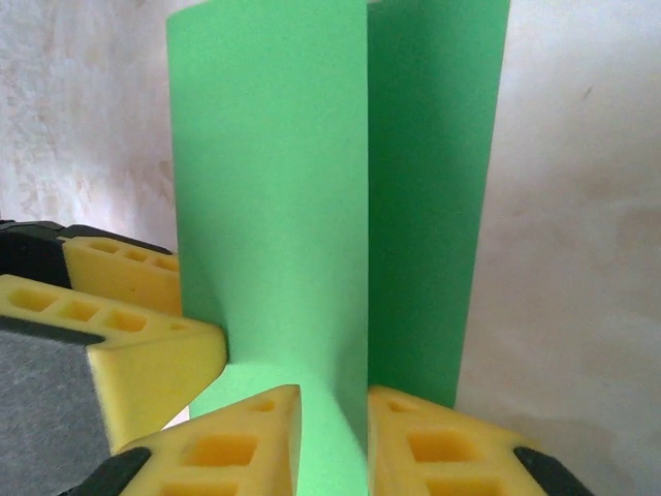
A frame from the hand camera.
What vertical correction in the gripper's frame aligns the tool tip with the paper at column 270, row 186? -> 4.3 centimeters up.
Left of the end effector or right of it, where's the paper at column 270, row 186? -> Left.
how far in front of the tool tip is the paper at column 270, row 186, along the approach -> 3.2 centimeters.
